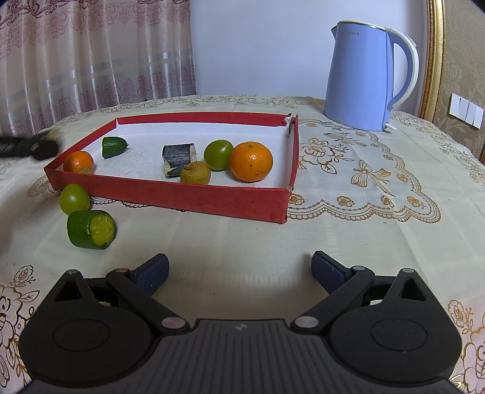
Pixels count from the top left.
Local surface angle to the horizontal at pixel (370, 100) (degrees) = 85
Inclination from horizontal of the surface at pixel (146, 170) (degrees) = 1
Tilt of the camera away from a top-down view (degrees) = 53
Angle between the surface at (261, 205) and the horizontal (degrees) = 87
